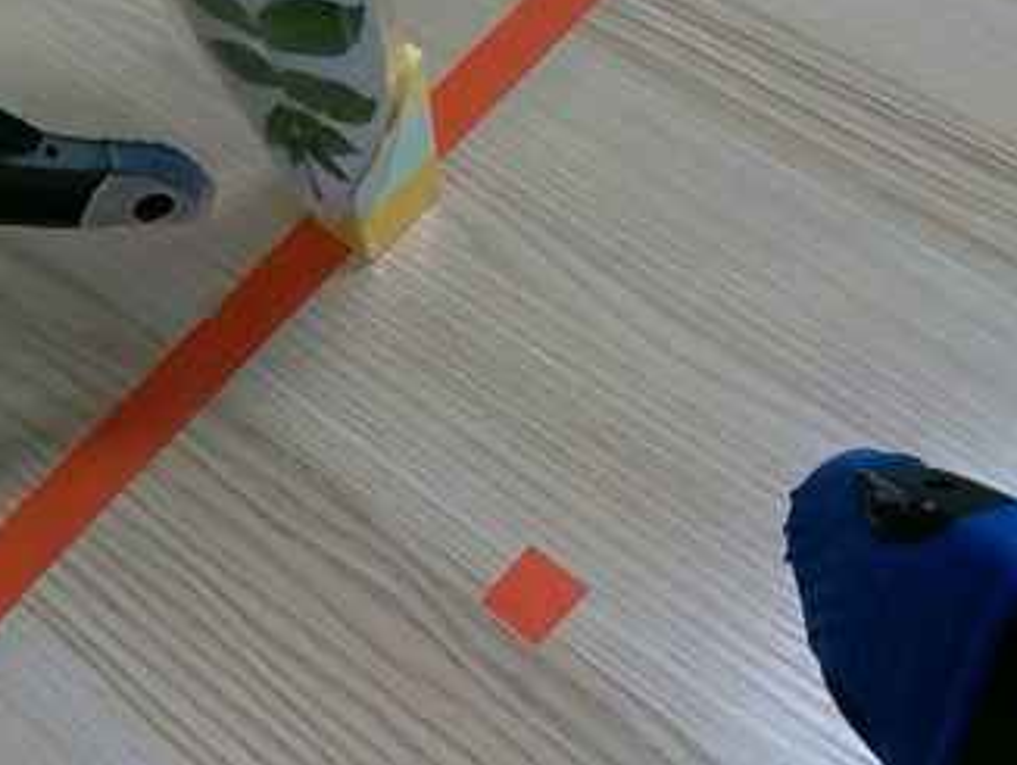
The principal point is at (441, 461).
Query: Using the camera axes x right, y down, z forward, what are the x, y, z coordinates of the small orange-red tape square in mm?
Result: (24, 33, 318)
